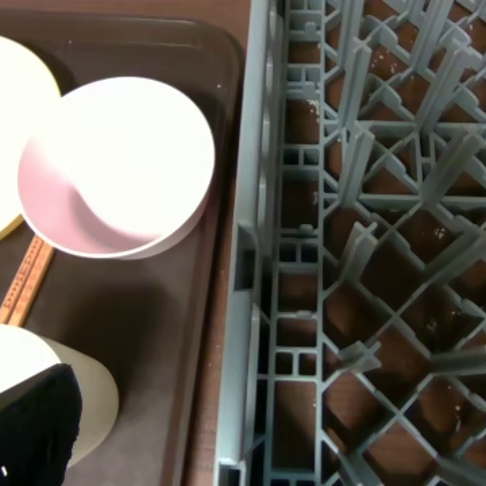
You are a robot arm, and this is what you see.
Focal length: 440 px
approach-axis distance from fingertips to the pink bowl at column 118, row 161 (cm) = 22.2
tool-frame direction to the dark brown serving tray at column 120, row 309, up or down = down
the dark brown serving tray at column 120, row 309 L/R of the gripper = left
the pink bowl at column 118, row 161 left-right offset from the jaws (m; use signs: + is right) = -0.116
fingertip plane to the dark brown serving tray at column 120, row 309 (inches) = 6.3
